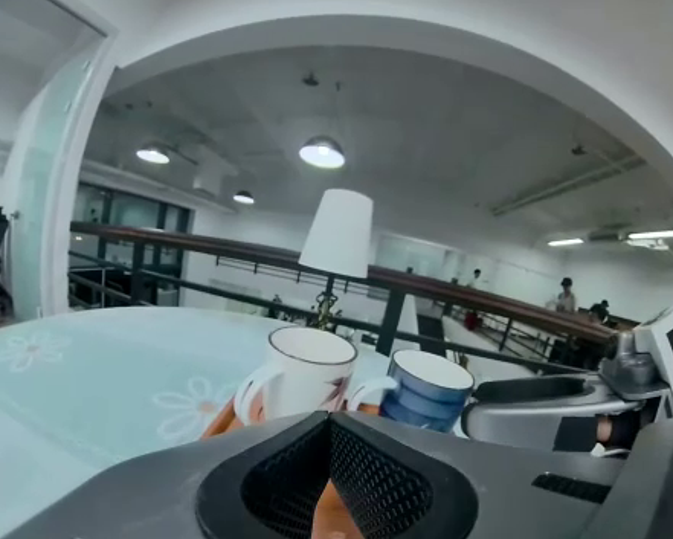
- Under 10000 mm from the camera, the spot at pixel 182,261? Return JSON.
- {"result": true}
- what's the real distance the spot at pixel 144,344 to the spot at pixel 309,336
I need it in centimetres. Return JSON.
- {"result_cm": 39.3}
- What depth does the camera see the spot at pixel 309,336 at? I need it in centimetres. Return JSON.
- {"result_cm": 20.8}
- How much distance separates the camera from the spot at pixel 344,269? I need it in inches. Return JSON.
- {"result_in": 18.2}
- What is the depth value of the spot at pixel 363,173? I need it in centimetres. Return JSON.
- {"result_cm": 494.5}
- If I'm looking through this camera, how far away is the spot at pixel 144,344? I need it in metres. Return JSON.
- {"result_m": 0.357}
